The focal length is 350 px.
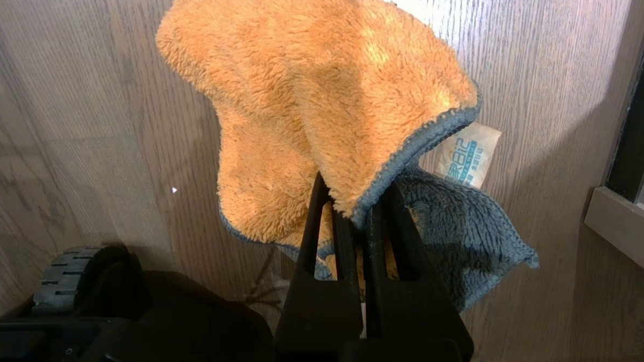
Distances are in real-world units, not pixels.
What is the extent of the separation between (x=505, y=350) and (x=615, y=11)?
0.519 m

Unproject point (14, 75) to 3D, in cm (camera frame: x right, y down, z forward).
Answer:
(-38.1, -13.1, 43.4)

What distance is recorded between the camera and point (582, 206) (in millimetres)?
468

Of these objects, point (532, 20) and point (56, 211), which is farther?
point (56, 211)

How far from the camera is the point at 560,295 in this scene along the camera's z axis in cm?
52.7

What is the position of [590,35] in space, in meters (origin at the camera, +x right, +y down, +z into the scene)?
(0.299, -0.162, 0.382)

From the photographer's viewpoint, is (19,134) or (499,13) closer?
(499,13)

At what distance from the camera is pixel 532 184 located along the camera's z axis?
456mm

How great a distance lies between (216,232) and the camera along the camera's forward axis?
0.510 m

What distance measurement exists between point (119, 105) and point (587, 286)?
71.2 cm

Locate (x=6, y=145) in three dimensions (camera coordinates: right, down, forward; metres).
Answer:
(-0.428, -0.048, 0.473)

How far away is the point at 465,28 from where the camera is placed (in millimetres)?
385

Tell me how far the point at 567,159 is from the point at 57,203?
2.318 feet

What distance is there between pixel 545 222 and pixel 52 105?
26.59 inches

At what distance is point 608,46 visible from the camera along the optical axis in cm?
38.7

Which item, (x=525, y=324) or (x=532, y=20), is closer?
(x=532, y=20)

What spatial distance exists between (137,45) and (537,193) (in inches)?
21.23

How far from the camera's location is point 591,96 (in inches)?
16.13

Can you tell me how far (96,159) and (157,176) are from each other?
8.4cm

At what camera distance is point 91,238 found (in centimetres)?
52.6

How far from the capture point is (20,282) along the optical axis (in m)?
0.565
